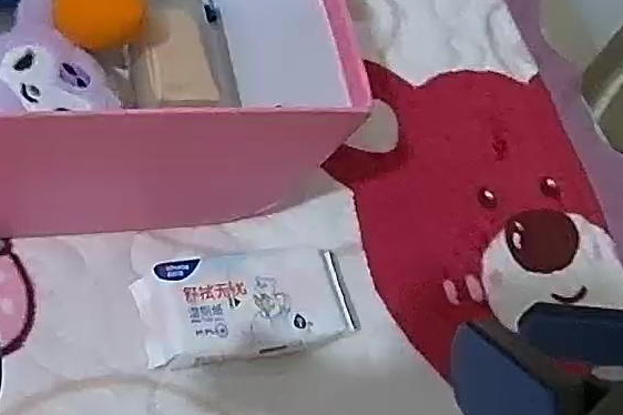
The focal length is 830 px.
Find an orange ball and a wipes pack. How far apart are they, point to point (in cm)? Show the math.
Orange ball: at (101, 9), depth ≈ 34.9 cm
Wipes pack: at (245, 309), depth ≈ 33.3 cm
Offset in the image plane ≈ 13.9 cm
Depth offset = 34.9 − 33.3 = 1.6 cm
Straight-line distance = √(offset in the image plane² + depth offset²) = √(13.9² + 1.6²) = 14.0 cm
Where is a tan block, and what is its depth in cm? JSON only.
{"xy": [181, 68], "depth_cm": 36.5}
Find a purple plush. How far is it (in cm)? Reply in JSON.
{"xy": [18, 79], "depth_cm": 33.1}
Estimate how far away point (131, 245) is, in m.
0.35
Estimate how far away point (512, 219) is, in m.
0.42
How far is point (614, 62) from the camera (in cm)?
71.6
